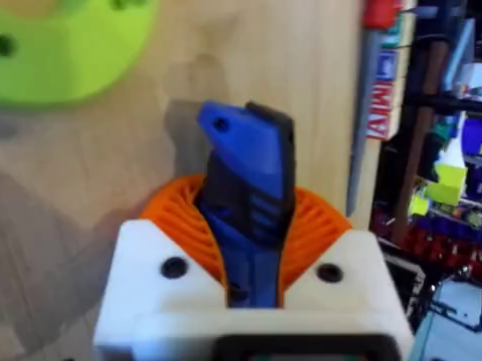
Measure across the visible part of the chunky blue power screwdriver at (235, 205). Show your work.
Physical size ≈ 4.6 cm
Edge pixels: (197, 205), (293, 205)
Apparent size = 293 - 197 = 96 px
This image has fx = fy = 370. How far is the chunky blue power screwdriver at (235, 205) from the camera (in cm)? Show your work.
Distance from the camera = focal length · physical size / apparent size = 370 · 4.6 / 96 = 17.7 cm
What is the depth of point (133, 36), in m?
0.126
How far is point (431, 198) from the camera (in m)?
1.311
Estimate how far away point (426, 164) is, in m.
1.193
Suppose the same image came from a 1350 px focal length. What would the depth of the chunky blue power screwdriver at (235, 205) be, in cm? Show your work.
Distance from the camera = focal length · physical size / apparent size = 1350 · 4.6 / 96 = 64.7 cm
